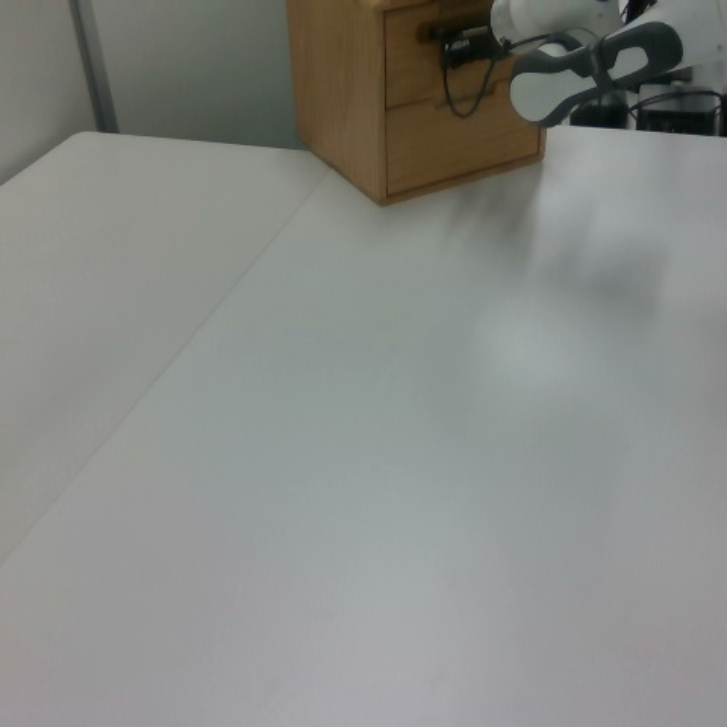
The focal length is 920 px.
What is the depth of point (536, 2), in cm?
121.4
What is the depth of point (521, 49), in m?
1.30
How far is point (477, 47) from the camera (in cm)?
136.1
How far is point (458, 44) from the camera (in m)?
1.38
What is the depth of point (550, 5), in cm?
119.7
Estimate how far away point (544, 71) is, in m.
1.18
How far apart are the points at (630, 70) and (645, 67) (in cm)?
1.9
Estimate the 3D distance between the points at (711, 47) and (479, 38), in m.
0.39
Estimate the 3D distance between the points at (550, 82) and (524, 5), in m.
0.14
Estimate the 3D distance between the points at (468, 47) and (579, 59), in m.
0.28
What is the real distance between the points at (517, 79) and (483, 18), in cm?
18.1
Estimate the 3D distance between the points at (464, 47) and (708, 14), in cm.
43.0
